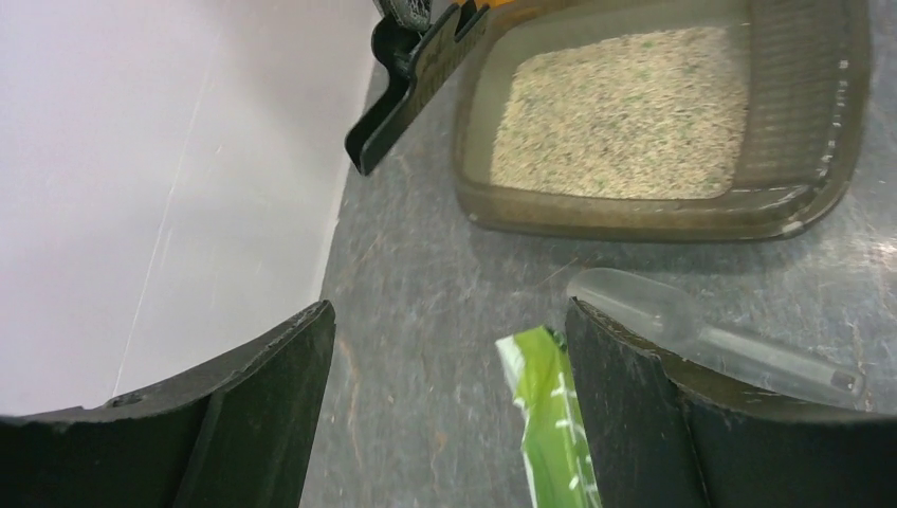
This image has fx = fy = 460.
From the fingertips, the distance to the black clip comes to 10.3cm.
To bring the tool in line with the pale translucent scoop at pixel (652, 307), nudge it right.
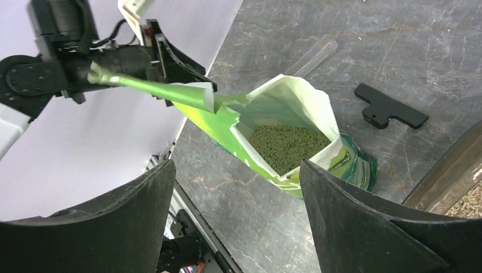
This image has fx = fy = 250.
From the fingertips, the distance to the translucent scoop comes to 36.1cm.
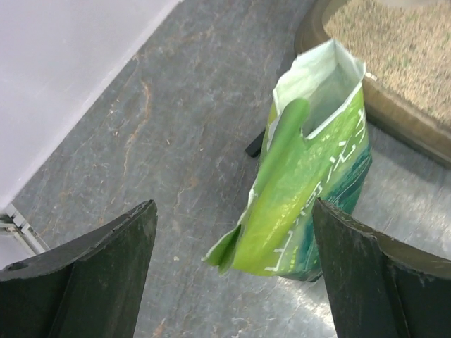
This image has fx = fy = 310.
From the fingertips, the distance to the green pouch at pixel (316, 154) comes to 12.0cm.
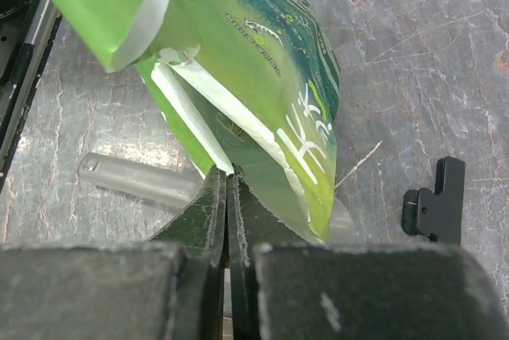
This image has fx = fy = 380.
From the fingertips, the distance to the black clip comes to 21.5cm.
